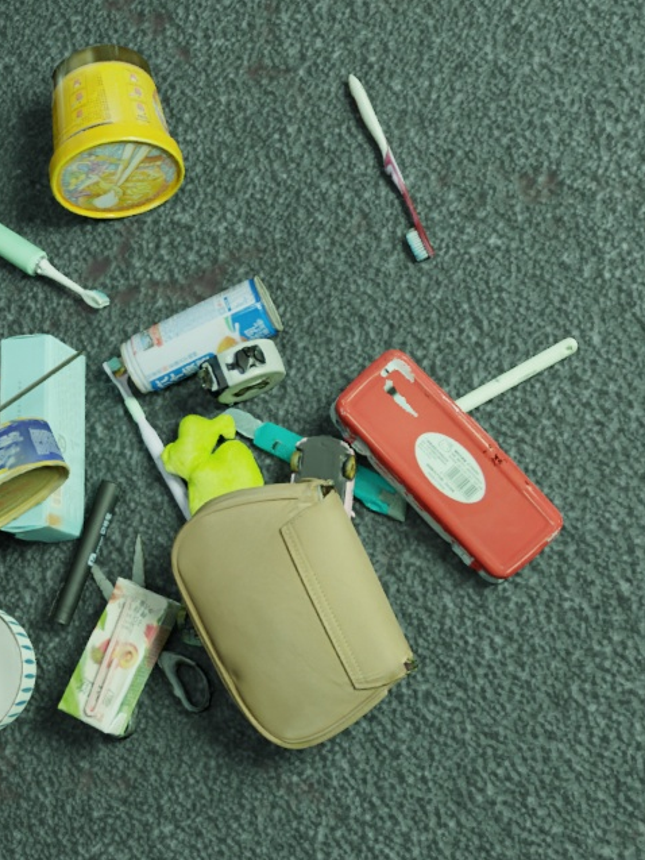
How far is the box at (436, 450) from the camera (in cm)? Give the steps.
Edge pixels: (361, 372), (537, 556)
Actual size parallel to the image plane ≈ 20.3 cm
Apparent size = √((537 - 361)² + (556 - 372)²) = 255 px
Focal length ≈ 1240 px
Distance from the camera = focal length · actual size / apparent size = 1240 · 20.3 / 255 = 98.7 cm
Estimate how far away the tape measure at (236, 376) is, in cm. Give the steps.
Edge pixels: (202, 388), (281, 356)
Actual size parallel to the image plane ≈ 7.2 cm
Apparent size = √((281 - 202)² + (388 - 356)²) = 85 px
Distance from the camera = focal length · actual size / apparent size = 1240 · 7.2 / 85 = 105.0 cm
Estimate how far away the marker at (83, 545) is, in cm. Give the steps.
Edge pixels: (112, 481), (58, 627)
Actual size parallel to the image plane ≈ 13.6 cm
Apparent size = √((112 - 58)² + (627 - 481)²) = 156 px
Distance from the camera = focal length · actual size / apparent size = 1240 · 13.6 / 156 = 108.1 cm
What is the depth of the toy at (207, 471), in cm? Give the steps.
Edge pixels: (185, 416), (227, 494)
Actual size parallel to the image plane ≈ 7.5 cm
Apparent size = √((227 - 185)² + (494 - 416)²) = 89 px
Distance from the camera = focal length · actual size / apparent size = 1240 · 7.5 / 89 = 104.5 cm
